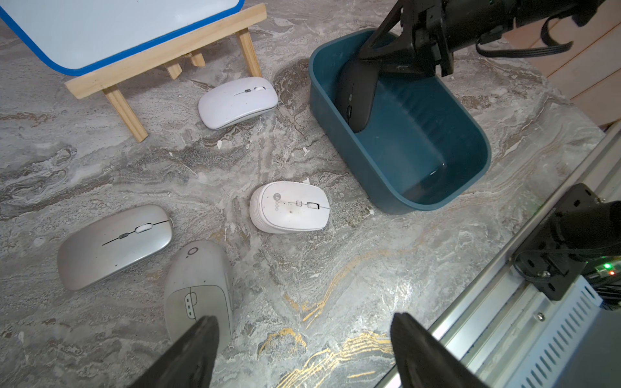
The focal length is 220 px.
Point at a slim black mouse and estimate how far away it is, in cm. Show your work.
Pixel: (359, 76)
Endpoints: (336, 91), (373, 98)
Apparent span = sqrt((373 - 336)**2 + (98 - 91)**2) = 38 px
Real span ~ 5.3 cm
Depth = focal length * real span / apparent span = 220 * 5.3 / 38 = 30.7 cm
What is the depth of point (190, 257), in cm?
22.5
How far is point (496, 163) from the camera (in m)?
0.344
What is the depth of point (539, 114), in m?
0.392
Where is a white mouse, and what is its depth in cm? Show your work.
Pixel: (289, 206)
Endpoints: (250, 207), (329, 207)
Apparent span = 329 - 250 = 79 px
Real span ~ 9.4 cm
Depth = focal length * real span / apparent span = 220 * 9.4 / 79 = 26.2 cm
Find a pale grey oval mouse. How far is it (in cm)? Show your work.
Pixel: (119, 240)
Endpoints: (101, 219), (124, 268)
Apparent span = sqrt((124 - 101)**2 + (268 - 219)**2) = 54 px
Real span ~ 5.8 cm
Depth = focal length * real span / apparent span = 220 * 5.8 / 54 = 23.6 cm
